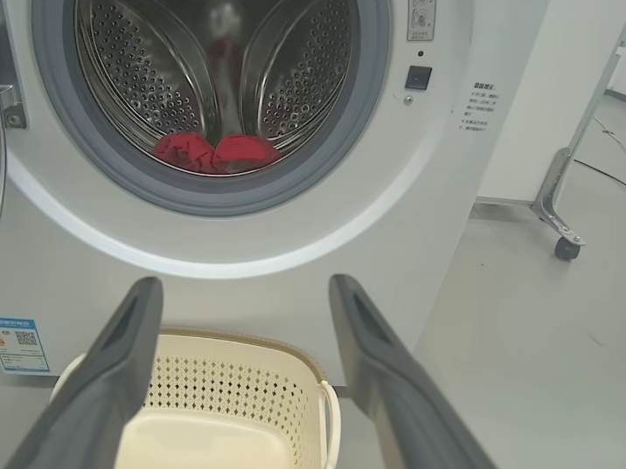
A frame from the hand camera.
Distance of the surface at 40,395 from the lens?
The depth is 52 centimeters.
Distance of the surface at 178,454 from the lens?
The depth is 49 centimeters.
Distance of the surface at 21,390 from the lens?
The depth is 52 centimeters.
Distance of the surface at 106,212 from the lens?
The depth is 43 centimeters.
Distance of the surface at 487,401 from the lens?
The depth is 69 centimeters.
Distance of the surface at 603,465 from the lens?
The depth is 63 centimeters.
